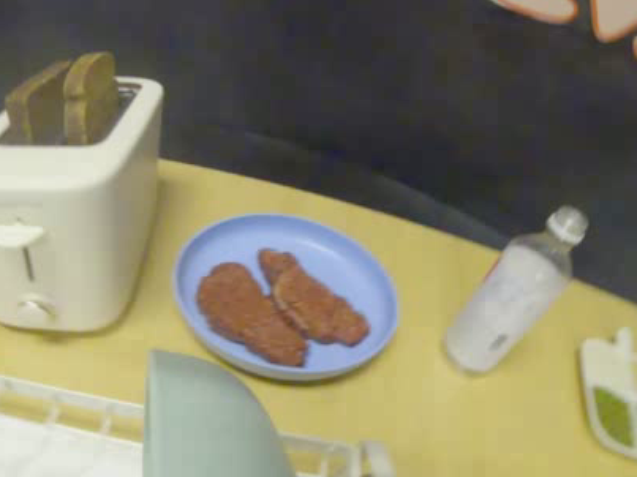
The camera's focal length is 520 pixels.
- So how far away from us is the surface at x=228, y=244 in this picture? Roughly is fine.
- Close to 21in.
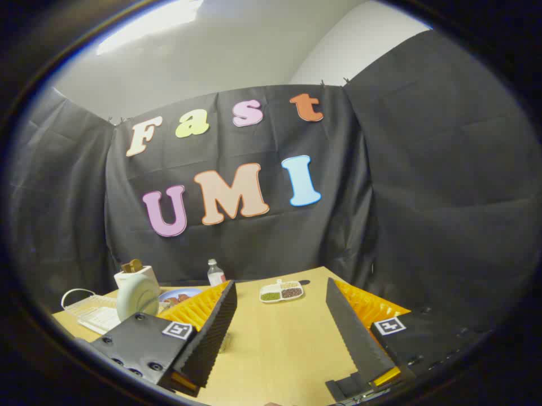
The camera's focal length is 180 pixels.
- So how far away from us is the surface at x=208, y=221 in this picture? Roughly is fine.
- Close to 38in.
